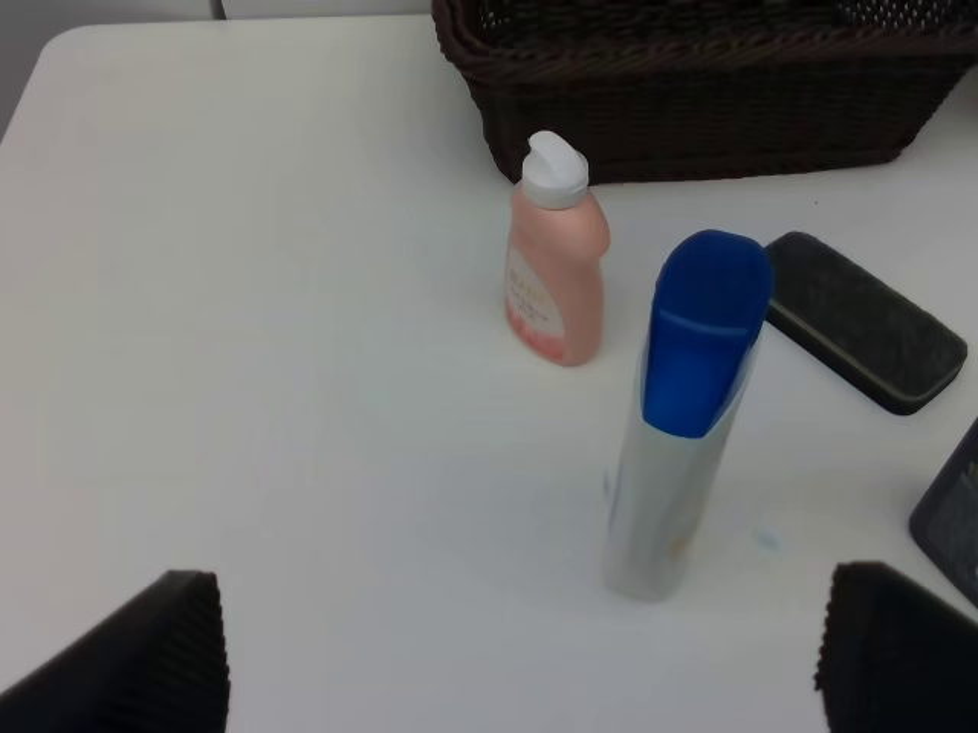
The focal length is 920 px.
Question: Report the horizontal and vertical correction that brings the gripper in line with the dark basket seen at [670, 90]. In m, please.
Answer: The offset is 0.080 m to the right and 0.026 m up.

Question: sideways offset the bottle seen at [558, 232] vs gripper
In m, please.
Answer: Something like 0.023 m to the right.

Question: How far past the fingertips, in the pointing direction, is the bottle seen at [558, 232] in m?
Answer: 0.267 m.

Question: If we only count the gripper's forward direction, how far is the dark basket from the fingertips in m?
Answer: Estimated 0.354 m.

